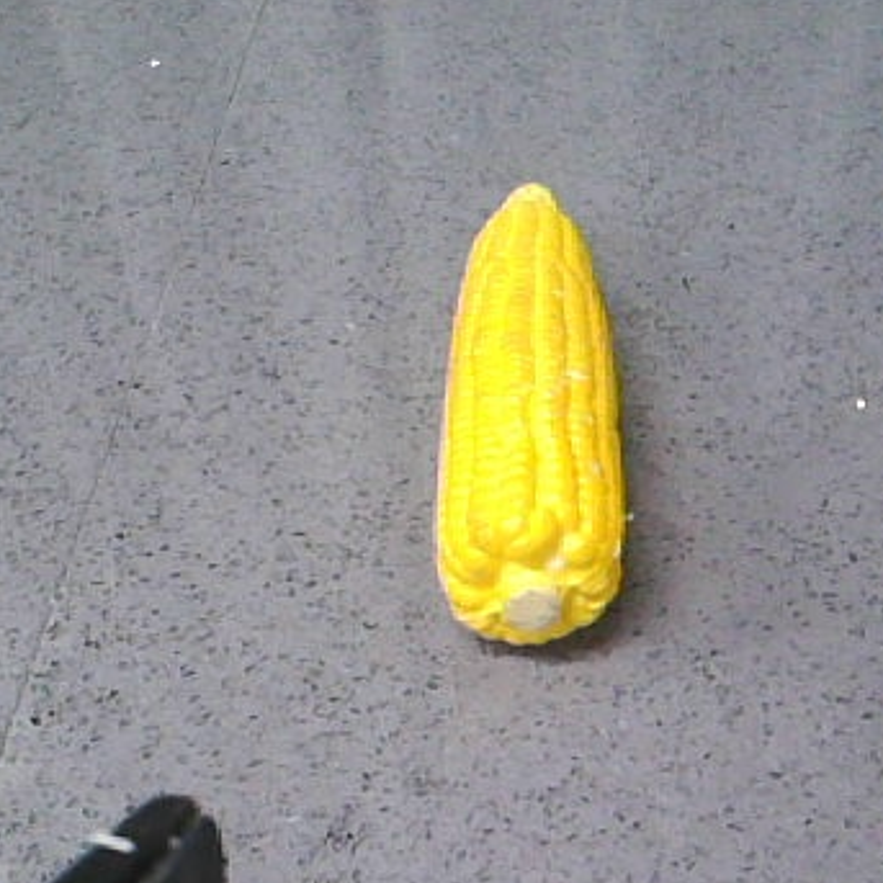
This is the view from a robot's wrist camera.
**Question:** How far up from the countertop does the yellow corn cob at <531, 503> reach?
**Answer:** 2.0 inches

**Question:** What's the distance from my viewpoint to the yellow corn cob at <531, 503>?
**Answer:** 11.7 inches

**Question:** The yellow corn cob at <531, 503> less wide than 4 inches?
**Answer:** Yes

